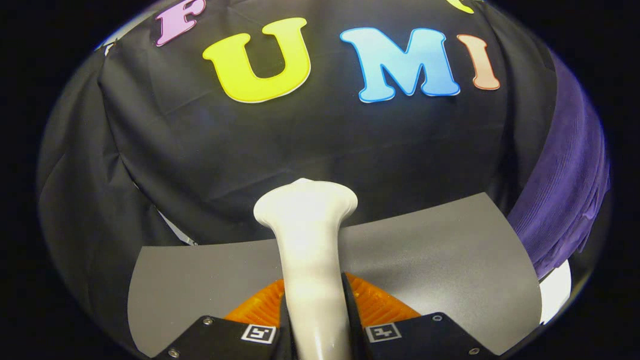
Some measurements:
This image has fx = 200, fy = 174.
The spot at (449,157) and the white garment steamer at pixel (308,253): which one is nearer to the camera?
white garment steamer at pixel (308,253)
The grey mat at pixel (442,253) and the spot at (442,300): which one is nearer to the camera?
spot at (442,300)
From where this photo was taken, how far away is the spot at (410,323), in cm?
5.8
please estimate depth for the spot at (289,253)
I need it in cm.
12.8
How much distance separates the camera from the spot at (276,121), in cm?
56.7
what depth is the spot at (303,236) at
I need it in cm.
13.5
